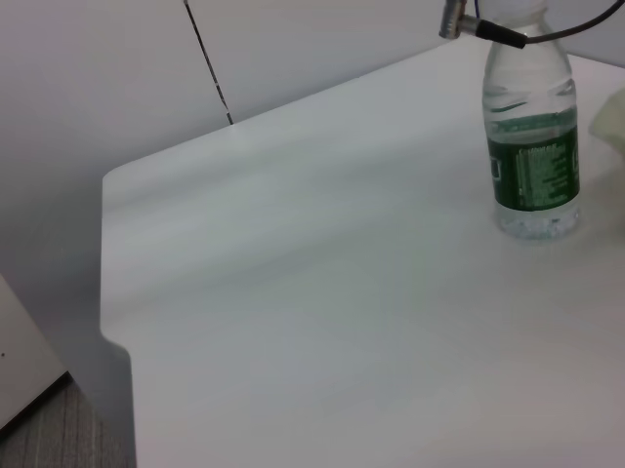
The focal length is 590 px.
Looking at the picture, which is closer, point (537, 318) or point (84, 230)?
point (537, 318)

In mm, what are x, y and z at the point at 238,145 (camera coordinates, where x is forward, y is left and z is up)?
(780, 106, 118)

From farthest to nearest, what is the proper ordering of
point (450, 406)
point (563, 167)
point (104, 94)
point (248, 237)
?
point (104, 94), point (248, 237), point (563, 167), point (450, 406)

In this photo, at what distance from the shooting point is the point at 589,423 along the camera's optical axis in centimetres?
30.6

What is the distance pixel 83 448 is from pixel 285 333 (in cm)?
124.1

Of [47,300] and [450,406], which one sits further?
[47,300]

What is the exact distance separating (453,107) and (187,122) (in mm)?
382

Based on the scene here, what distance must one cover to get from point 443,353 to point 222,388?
0.150 m

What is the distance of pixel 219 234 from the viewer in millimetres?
587

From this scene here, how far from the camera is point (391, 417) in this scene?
1.124ft

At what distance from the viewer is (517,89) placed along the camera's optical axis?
0.394 metres

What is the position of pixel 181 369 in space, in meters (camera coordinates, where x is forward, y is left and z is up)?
(0.430, 0.100, -0.097)

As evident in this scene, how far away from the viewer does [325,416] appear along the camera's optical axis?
0.356 meters

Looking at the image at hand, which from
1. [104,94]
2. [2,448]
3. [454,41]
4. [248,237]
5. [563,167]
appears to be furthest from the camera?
[2,448]

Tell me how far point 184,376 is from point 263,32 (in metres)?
0.564

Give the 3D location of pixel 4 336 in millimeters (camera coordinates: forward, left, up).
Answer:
(1529, 806, -261)

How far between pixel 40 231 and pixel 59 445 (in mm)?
864

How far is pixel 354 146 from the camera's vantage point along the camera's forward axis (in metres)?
0.679

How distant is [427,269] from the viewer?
451 millimetres

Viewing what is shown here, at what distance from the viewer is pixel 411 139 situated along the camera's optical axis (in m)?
0.653

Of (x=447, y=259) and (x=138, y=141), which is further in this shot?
(x=138, y=141)

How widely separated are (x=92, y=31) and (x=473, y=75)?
1.609 ft

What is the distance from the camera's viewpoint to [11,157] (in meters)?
0.793
